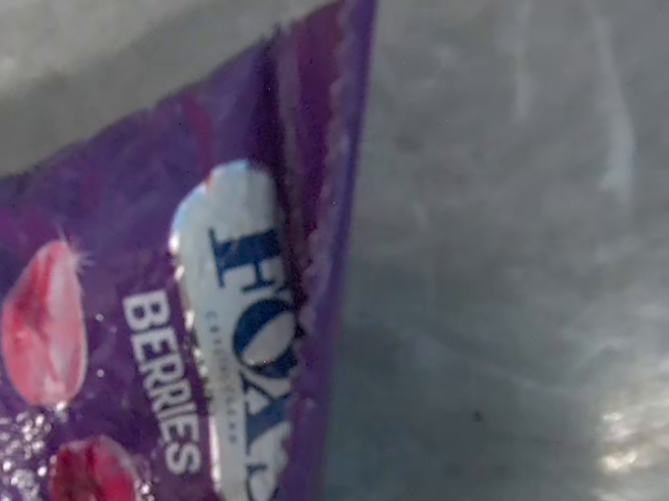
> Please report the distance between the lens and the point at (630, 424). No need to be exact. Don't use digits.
ten centimetres
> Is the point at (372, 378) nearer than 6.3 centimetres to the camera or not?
no
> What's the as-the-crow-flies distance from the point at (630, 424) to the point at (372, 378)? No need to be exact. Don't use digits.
three centimetres
